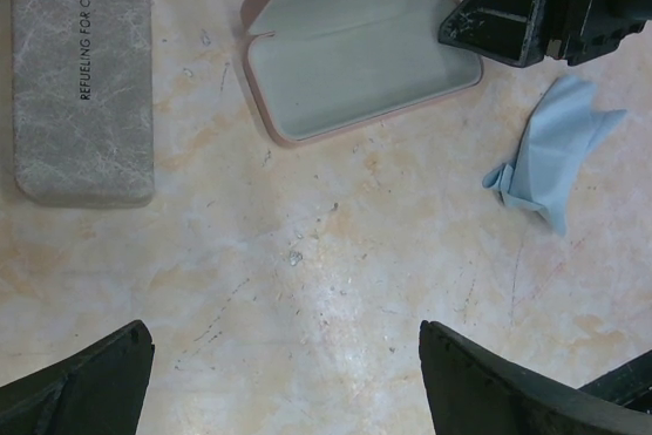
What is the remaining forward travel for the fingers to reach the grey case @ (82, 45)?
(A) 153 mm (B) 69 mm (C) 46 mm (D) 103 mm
(A)
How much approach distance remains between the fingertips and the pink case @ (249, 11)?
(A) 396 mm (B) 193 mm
(B)
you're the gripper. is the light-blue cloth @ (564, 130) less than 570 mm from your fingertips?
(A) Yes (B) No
(A)
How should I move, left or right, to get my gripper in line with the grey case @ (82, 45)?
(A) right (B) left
(B)
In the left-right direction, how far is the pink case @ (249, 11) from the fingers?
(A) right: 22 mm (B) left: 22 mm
(B)
